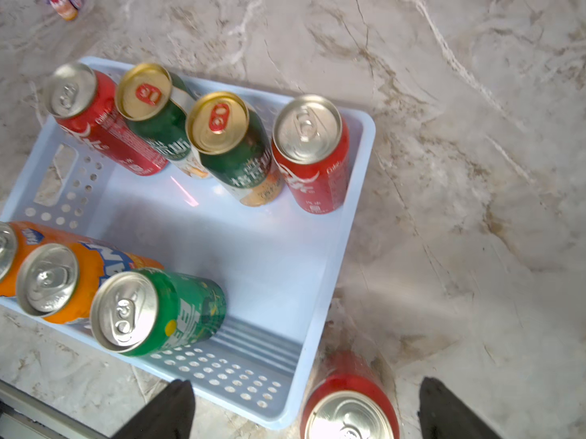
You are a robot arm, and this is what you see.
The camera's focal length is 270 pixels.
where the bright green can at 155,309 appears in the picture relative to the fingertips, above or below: above
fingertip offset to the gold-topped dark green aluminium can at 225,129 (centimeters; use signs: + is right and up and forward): [-6.8, +6.4, +17.1]
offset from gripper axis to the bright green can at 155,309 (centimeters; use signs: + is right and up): [-11.1, -4.3]
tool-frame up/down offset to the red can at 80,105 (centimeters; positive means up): +7.9
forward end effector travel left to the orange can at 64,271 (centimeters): 11.6
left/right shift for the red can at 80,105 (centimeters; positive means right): -20.9
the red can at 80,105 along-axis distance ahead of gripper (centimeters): 20.7
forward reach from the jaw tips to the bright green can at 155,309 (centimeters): 9.1
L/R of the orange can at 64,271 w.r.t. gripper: left
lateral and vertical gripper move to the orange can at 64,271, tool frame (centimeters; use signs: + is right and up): [-19.2, -2.9]
